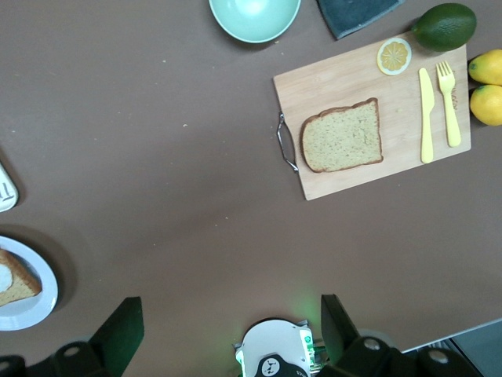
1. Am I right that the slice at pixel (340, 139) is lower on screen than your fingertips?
No.
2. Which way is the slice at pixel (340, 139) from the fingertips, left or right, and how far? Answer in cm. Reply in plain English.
For the fingers to line up with the slice at pixel (340, 139), the hand should shift 17.2cm right.
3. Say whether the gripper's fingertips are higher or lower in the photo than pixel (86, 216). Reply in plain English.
The gripper's fingertips are lower in the photo.
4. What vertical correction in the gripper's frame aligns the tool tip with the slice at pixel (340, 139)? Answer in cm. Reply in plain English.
In the gripper's own frame, the vertical correction needed to align with the slice at pixel (340, 139) is 10.5cm up.
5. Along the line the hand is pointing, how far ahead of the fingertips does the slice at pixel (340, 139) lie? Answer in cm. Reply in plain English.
The approach-axis offset between the TCP and the slice at pixel (340, 139) is 39.2cm.
